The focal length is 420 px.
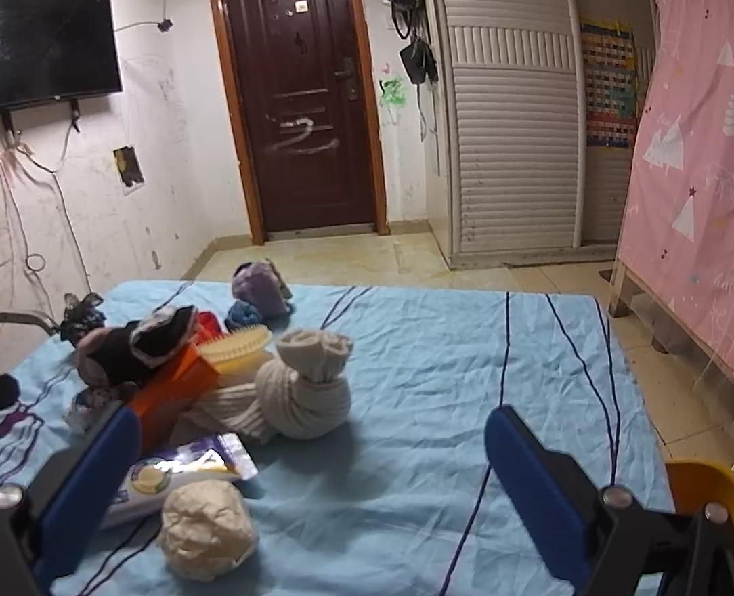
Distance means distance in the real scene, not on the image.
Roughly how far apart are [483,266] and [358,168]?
1017 millimetres

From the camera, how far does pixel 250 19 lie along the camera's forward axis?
2.10 m

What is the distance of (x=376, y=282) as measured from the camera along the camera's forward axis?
213.0 cm

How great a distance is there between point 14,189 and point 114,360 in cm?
120.8

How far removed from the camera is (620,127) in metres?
1.87

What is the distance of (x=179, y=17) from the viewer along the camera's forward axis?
199.4 centimetres

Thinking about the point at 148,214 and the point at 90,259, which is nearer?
the point at 90,259

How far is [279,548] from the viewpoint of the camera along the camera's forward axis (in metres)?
0.19

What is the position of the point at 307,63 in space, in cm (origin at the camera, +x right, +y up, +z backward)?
(-32.5, 144.9, -226.6)

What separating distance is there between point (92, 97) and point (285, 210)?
153.3 centimetres

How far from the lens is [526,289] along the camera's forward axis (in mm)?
1959

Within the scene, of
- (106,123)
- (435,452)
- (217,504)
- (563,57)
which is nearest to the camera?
(217,504)

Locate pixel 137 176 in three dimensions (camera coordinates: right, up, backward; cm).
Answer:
(-110.0, 59.9, -174.2)

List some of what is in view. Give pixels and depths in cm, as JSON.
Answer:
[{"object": "crumpled white paper ball", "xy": [204, 529], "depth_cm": 16.5}, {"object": "cream knotted cloth", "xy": [303, 394], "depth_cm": 24.0}, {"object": "yellow brush", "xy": [235, 347], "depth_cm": 29.1}, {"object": "blue-and-white carton", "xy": [178, 468], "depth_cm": 21.1}]

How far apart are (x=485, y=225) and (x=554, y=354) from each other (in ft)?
6.19

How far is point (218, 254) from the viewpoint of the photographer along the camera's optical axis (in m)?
2.65

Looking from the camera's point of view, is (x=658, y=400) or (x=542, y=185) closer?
(x=658, y=400)

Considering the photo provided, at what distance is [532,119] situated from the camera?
5.995 ft
